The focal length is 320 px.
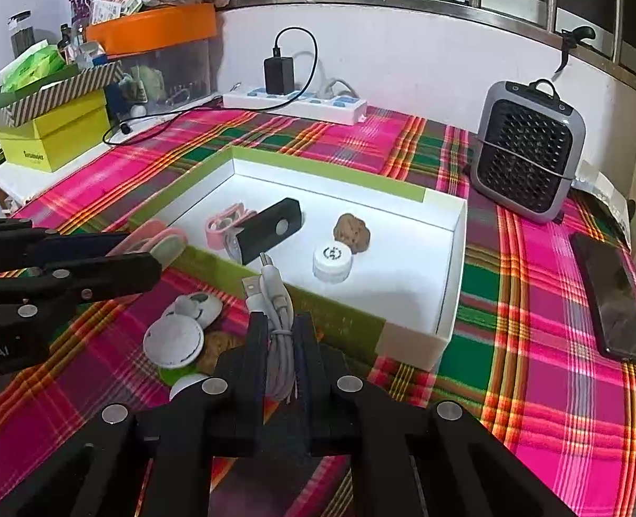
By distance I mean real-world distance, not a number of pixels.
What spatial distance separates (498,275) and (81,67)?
31.13 inches

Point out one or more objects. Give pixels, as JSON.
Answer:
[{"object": "white cable", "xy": [276, 330]}]

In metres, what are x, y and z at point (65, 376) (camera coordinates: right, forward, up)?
(-0.164, 0.156, -0.083)

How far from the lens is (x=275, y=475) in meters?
0.136

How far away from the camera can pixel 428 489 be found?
0.061m

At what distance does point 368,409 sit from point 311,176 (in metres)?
0.260

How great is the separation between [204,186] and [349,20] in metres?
0.426

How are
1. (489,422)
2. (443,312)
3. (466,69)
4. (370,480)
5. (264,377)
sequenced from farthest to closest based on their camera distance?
(466,69), (443,312), (489,422), (264,377), (370,480)

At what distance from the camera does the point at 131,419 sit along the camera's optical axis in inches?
2.38

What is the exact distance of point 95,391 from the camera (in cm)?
15.5

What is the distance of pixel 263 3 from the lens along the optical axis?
49.2cm

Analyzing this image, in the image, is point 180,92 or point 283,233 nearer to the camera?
point 283,233

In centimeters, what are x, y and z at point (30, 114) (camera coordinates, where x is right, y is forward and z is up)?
(-41.0, 29.1, 20.6)

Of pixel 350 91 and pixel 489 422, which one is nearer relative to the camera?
pixel 489 422

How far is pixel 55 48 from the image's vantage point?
1.171ft

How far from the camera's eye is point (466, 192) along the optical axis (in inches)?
13.27

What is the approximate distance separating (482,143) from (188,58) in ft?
1.862

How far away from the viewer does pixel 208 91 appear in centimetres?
61.7
